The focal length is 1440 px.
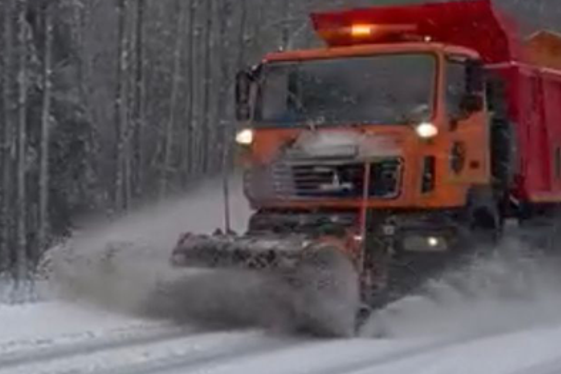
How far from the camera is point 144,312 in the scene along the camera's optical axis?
13431mm

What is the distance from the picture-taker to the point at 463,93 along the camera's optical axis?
14.1m

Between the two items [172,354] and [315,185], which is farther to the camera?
[315,185]

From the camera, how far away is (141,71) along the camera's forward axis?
3185 centimetres

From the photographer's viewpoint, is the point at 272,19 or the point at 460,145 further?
the point at 272,19

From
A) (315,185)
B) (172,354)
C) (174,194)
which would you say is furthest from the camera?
(174,194)

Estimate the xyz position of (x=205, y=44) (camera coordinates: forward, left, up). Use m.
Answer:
(33.17, 1.72, 3.28)

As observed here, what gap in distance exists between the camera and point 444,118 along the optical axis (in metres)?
13.9

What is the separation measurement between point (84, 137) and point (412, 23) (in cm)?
2461

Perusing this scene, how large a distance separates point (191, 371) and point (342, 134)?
4.25 meters

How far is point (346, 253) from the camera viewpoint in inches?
504

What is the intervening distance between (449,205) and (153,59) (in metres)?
28.5

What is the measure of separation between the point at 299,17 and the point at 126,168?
239 inches

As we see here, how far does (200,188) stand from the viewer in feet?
95.3

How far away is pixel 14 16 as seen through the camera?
30.9m

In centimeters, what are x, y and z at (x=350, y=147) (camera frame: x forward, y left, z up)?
(1384, -67, 38)

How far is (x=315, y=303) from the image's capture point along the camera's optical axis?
12395 mm

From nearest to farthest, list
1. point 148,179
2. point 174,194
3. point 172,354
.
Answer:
point 172,354, point 174,194, point 148,179

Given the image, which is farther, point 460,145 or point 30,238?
point 30,238

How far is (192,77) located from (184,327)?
73.4 ft

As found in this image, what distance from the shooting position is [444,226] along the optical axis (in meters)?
14.1

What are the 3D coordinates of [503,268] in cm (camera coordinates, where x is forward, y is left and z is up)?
(1579, -241, -87)

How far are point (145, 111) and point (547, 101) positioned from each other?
24.2m
